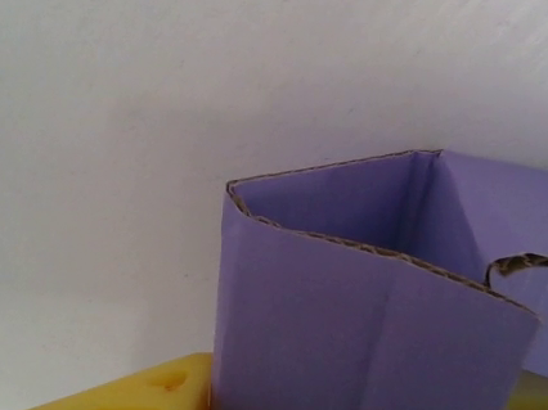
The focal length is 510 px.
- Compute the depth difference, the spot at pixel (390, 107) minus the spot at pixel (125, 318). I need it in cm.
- Around -3.0 cm
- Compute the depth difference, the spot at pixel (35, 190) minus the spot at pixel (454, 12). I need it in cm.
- Around 2.6 cm
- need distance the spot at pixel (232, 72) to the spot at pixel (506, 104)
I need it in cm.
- Around 4.9 cm
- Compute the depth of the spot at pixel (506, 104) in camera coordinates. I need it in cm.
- Around 8.6 cm
